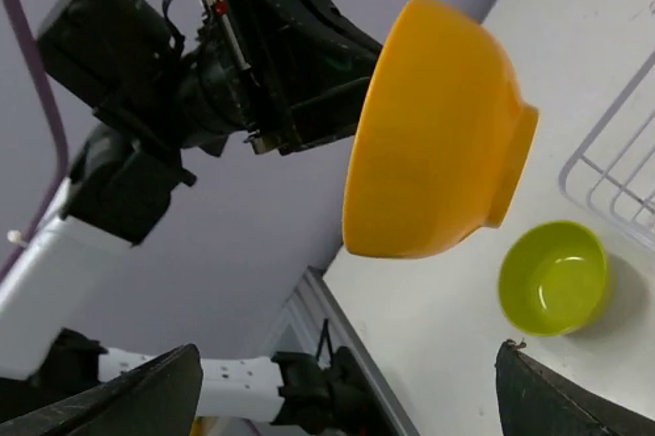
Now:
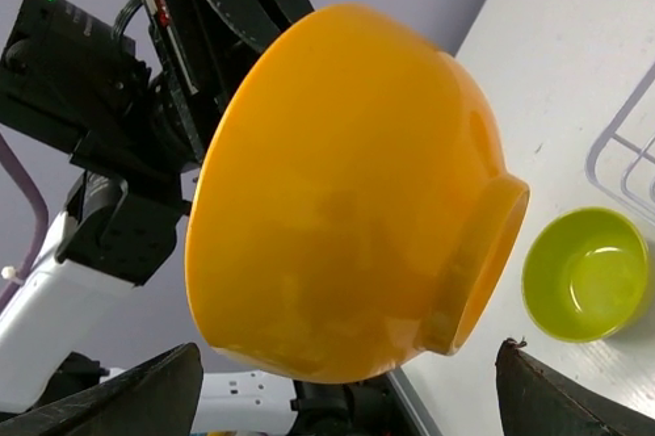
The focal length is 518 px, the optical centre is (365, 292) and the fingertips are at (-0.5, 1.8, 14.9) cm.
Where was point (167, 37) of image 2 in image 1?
[222, 23]
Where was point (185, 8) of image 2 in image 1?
[240, 0]
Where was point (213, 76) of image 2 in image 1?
[261, 55]
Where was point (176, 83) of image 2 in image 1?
[229, 60]
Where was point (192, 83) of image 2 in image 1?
[245, 60]
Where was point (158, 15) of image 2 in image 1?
[215, 5]
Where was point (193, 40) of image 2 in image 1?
[247, 25]
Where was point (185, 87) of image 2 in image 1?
[237, 63]
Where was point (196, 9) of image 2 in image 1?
[247, 1]
